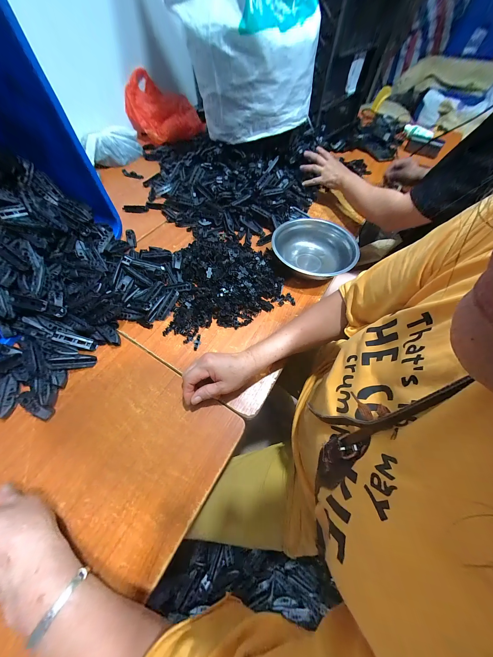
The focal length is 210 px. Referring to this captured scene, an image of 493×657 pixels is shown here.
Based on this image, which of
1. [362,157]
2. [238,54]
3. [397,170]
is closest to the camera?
[238,54]

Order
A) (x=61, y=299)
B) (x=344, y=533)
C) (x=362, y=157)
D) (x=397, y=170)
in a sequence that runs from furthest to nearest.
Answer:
1. (x=362, y=157)
2. (x=397, y=170)
3. (x=61, y=299)
4. (x=344, y=533)

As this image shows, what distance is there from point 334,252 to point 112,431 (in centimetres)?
61.7

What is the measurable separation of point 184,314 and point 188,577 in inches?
25.32

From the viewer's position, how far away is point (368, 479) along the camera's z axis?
0.596ft

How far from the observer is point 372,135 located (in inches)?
39.45

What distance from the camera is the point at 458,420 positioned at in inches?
5.64

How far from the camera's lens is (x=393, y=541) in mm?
145

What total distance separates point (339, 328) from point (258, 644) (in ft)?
1.21

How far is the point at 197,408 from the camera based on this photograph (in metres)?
0.36

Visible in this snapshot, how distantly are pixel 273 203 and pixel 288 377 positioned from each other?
0.50m

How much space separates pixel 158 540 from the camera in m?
0.28

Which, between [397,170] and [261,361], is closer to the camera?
[261,361]

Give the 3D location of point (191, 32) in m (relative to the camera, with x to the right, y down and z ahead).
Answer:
(-0.124, -0.663, 0.468)

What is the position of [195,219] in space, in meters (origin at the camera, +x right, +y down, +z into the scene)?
(-0.150, -0.320, 0.611)

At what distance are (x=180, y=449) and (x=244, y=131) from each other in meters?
0.77

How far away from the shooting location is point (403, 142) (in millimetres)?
1000

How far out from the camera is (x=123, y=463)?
321 mm

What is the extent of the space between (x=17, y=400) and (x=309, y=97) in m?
1.01

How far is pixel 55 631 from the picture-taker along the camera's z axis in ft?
0.59

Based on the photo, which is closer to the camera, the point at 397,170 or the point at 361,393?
the point at 361,393

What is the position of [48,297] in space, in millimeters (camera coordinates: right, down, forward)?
(-381, -60, 401)

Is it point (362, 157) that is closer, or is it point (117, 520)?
point (117, 520)
